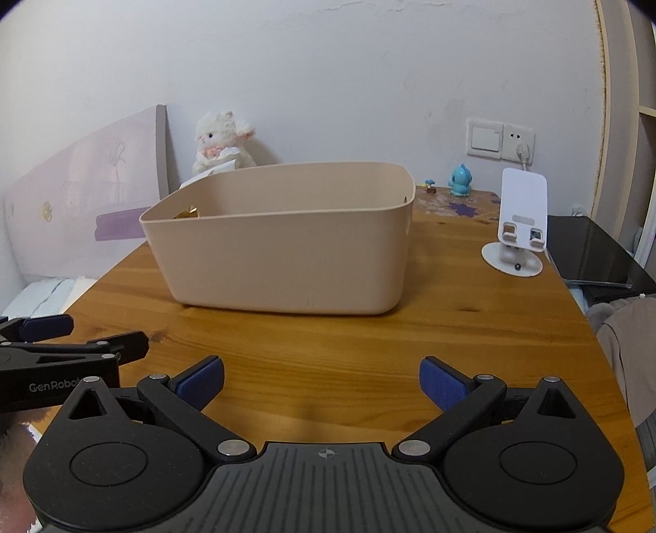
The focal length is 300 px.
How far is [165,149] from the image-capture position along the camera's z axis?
0.689 meters

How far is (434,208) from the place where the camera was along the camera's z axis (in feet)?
1.750

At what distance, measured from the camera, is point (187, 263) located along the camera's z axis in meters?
0.282

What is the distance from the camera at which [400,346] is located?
0.262 meters

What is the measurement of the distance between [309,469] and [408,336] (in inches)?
9.17

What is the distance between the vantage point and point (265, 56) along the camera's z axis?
0.546 m

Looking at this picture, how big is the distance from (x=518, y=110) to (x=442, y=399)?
0.694 meters

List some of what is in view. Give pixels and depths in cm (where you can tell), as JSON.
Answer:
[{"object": "small blue figurine", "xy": [460, 180], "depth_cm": 56.8}, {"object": "dark tablet", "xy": [594, 254]}, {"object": "white phone stand", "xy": [518, 229], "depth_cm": 30.8}]

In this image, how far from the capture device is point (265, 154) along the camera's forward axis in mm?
690

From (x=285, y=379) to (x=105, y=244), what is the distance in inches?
36.85

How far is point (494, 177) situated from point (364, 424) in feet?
2.101

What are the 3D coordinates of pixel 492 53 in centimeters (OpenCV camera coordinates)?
(35.5, -50.0, 43.4)

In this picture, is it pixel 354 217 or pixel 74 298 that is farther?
pixel 74 298

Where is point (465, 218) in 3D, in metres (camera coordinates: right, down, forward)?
(0.244, -0.122, 0.488)

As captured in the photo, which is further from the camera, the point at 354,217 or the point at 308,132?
the point at 308,132

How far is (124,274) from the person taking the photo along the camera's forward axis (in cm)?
42.6

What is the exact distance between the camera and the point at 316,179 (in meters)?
0.399

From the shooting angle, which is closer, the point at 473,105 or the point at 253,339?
the point at 253,339
